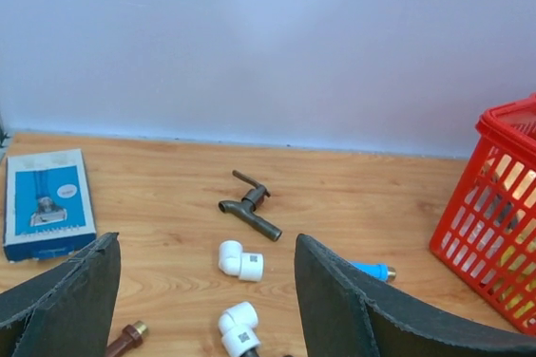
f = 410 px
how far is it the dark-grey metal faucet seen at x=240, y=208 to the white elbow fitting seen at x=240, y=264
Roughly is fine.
About 121 mm
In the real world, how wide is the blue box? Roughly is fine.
About 112 mm
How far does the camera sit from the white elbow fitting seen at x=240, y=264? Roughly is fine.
About 541 mm
